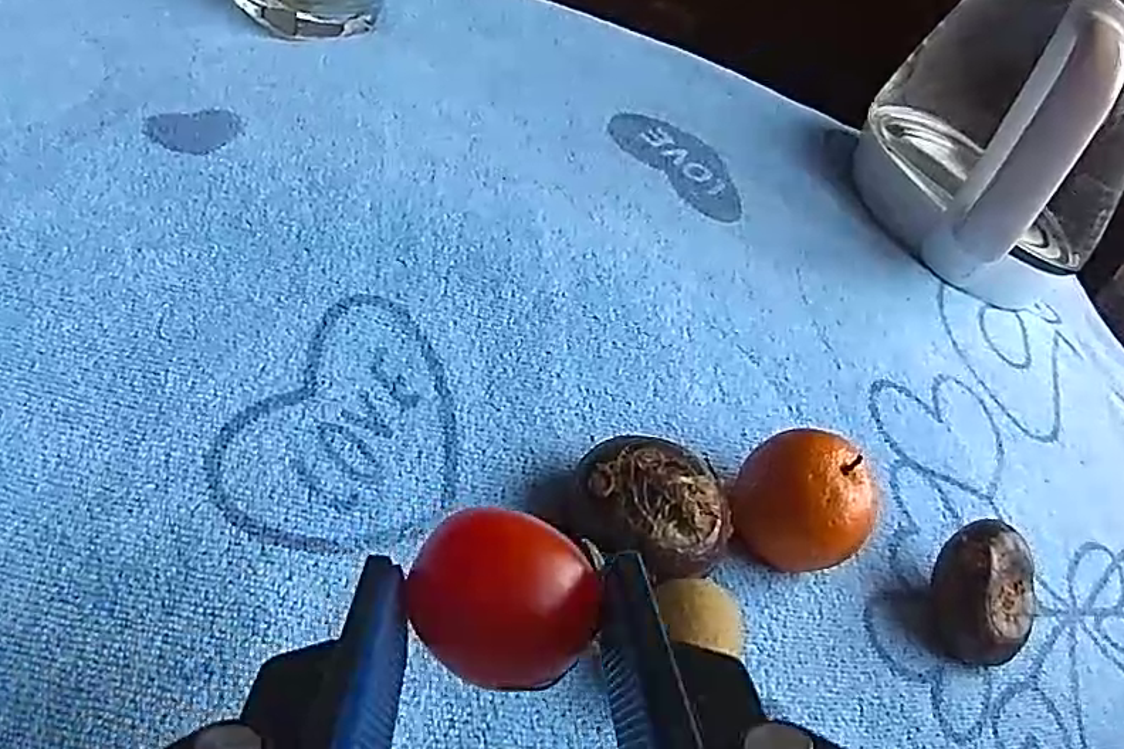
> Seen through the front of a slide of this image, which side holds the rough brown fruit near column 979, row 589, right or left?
right
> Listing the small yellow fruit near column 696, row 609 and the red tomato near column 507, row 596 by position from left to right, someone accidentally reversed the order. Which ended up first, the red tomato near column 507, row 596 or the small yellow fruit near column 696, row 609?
the small yellow fruit
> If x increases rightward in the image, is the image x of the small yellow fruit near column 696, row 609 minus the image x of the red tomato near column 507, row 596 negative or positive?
positive
